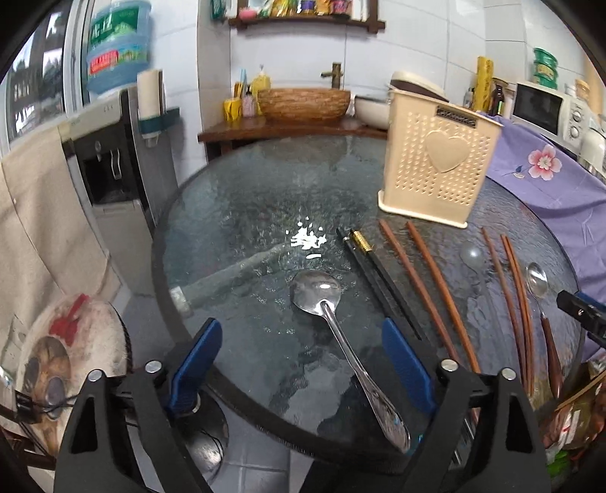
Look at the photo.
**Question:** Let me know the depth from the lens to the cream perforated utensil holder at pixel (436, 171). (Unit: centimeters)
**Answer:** 23.5 cm

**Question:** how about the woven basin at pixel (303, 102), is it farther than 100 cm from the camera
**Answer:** No

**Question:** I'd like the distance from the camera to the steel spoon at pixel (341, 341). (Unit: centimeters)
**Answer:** 14.9 cm

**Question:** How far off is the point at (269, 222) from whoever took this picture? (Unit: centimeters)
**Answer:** 26.8 cm

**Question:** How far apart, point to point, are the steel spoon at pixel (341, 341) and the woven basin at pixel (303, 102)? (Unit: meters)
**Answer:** 0.810 m

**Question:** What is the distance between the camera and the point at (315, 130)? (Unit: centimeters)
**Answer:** 72.5 cm

